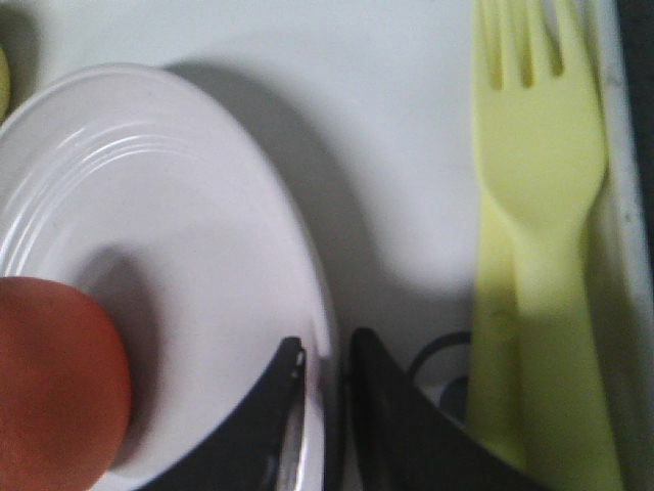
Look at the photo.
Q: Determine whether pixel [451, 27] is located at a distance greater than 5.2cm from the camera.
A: Yes
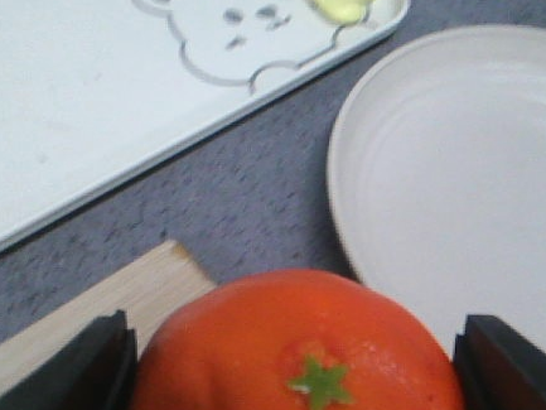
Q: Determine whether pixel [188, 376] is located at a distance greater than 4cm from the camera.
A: Yes
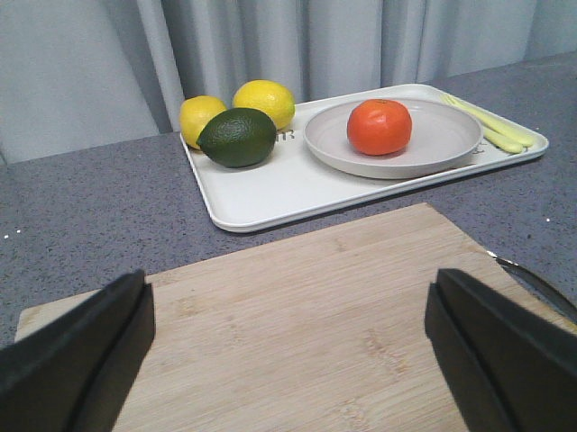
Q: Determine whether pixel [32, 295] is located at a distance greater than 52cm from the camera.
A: No
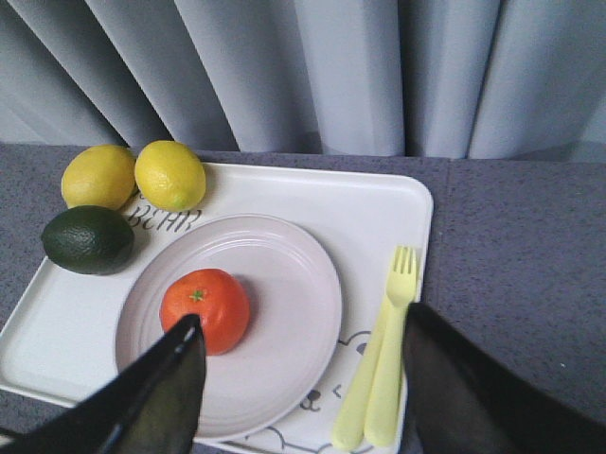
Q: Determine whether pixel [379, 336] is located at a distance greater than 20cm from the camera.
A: Yes
